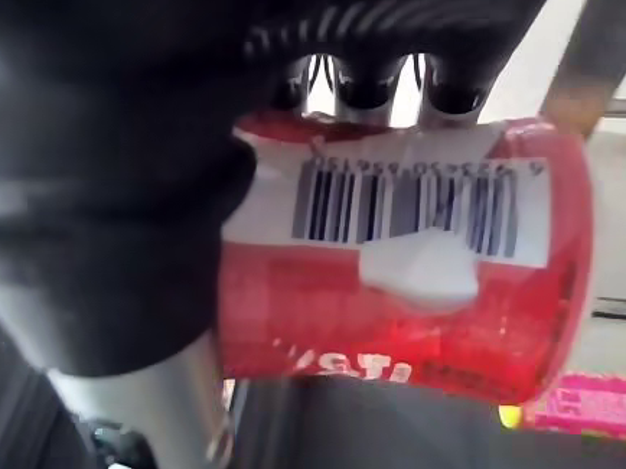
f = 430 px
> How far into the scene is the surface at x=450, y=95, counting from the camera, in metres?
0.109
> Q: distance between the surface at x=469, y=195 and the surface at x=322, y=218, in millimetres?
29
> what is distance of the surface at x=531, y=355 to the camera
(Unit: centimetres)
8.5
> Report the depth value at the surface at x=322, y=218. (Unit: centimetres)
8.7
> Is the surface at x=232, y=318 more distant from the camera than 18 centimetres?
No.
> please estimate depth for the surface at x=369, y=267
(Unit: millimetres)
85
